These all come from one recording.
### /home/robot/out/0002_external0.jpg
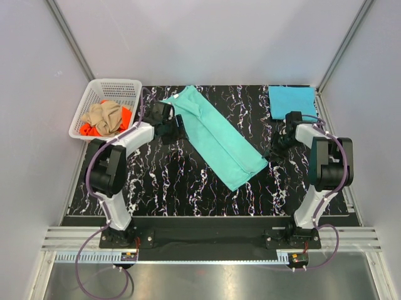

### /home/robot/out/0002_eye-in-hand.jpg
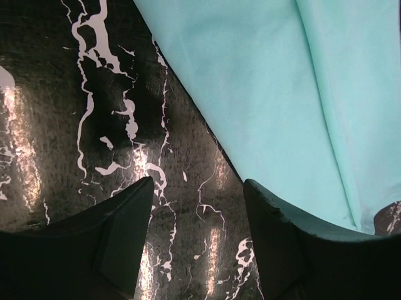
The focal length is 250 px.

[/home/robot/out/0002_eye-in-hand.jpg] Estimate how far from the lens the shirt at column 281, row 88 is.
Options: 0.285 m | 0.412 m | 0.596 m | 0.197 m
0.197 m
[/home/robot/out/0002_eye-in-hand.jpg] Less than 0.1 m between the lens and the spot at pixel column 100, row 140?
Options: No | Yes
No
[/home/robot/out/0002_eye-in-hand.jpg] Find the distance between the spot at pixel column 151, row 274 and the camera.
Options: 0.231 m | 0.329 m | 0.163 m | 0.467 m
0.231 m
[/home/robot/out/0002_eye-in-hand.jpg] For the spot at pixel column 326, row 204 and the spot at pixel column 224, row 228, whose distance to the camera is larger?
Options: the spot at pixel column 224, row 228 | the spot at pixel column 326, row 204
the spot at pixel column 326, row 204
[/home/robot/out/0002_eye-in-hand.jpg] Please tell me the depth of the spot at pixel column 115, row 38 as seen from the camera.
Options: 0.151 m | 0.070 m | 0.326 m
0.151 m
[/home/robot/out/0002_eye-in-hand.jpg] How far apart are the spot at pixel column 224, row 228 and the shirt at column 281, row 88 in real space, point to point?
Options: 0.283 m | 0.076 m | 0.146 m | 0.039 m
0.146 m
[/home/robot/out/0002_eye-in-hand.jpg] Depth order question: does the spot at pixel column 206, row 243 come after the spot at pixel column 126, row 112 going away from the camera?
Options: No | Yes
Yes
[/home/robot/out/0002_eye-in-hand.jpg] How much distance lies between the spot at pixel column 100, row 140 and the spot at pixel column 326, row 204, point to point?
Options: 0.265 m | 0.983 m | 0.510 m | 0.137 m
0.265 m
